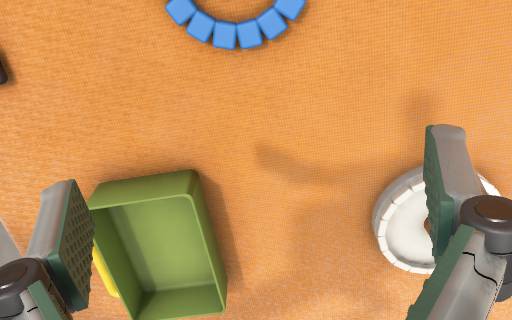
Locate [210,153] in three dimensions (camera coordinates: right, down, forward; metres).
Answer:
(-0.042, -0.006, 0.356)

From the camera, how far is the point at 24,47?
308 millimetres

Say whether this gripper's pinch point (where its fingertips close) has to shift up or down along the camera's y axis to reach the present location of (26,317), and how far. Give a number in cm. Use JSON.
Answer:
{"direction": "down", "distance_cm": 3.5}

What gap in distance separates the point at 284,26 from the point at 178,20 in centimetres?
7.9

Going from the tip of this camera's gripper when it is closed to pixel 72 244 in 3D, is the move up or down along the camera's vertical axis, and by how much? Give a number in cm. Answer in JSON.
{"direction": "down", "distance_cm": 2.1}

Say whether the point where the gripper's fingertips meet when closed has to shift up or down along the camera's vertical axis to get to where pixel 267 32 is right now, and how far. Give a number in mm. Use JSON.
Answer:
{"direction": "up", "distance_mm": 103}

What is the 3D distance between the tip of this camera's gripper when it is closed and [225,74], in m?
0.182

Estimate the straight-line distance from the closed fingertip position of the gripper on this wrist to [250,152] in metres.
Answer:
0.198

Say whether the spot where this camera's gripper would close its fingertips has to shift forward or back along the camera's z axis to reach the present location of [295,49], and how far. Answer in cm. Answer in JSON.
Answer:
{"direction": "forward", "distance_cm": 15.3}

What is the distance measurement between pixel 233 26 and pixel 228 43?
0.043 feet

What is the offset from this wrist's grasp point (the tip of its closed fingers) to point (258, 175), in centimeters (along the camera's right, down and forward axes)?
(0.5, 0.8, 21.0)

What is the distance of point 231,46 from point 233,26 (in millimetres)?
15

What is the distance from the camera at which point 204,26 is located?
0.288 metres

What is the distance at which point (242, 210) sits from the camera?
0.388m

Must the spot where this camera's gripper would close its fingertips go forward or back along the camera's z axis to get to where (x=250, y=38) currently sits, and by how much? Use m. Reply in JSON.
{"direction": "forward", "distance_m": 0.135}

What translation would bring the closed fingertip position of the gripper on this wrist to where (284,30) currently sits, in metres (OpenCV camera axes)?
(0.024, -0.105, 0.134)

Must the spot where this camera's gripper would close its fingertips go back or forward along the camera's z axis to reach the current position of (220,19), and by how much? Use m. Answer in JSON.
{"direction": "forward", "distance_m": 0.138}

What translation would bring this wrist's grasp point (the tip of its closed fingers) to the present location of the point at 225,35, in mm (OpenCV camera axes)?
(-21, -101, 134)

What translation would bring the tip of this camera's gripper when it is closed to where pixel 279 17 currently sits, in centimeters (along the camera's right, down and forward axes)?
(2.0, -11.3, 12.8)

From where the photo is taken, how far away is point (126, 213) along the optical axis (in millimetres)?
384
